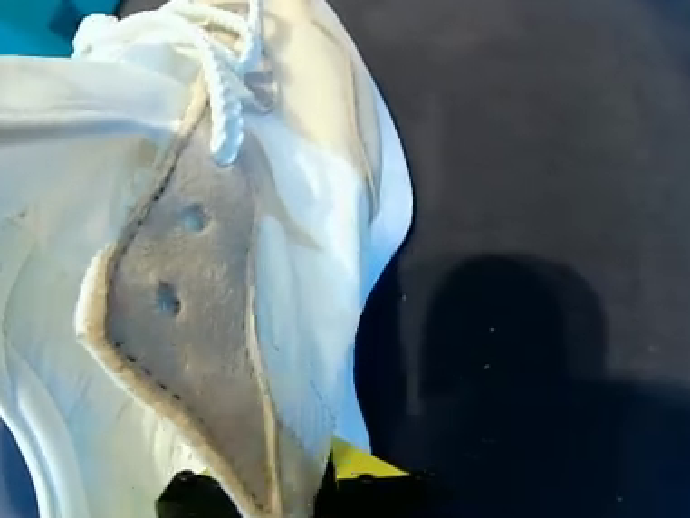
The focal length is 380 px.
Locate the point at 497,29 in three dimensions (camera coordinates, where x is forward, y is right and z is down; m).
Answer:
(0.154, 0.078, -0.114)

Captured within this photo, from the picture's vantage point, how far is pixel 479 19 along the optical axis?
0.518ft

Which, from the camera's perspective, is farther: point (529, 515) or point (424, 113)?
point (424, 113)

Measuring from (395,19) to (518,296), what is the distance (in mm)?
147

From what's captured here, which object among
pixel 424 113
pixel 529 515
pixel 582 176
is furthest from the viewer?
pixel 424 113

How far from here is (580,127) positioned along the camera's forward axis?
0.446 ft

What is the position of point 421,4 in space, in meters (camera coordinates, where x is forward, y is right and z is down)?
(0.168, 0.044, -0.136)

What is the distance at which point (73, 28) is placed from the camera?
21.4cm

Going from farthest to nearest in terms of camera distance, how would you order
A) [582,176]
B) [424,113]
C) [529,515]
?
[424,113] → [582,176] → [529,515]

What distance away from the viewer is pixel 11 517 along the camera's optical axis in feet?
0.63

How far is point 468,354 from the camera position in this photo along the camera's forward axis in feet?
0.44

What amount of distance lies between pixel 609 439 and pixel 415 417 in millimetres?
82

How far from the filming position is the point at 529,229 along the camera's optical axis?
13.5 centimetres

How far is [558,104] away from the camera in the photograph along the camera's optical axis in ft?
0.46

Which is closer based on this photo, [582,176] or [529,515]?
[529,515]

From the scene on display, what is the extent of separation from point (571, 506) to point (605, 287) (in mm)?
87

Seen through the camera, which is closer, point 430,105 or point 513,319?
point 513,319

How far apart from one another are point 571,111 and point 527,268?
7.6 centimetres

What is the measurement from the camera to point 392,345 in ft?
0.46

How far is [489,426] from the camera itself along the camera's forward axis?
0.411ft

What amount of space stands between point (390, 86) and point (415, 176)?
48 mm

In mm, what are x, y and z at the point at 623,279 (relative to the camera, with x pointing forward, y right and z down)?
(121, 110, 5)

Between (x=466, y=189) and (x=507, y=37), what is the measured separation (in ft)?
0.29
